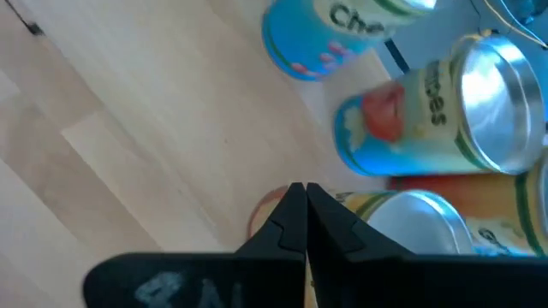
Tell me whether the spot at (175,26) is closer to the camera than the spot at (379,74). Yes or no?
Yes.
Tell me whether the spot at (451,121) is closer to the camera than the spot at (269,187). Yes or no?
Yes.
Tell me whether the spot at (442,134) is closer to the camera than the spot at (115,53). Yes or no?
Yes.
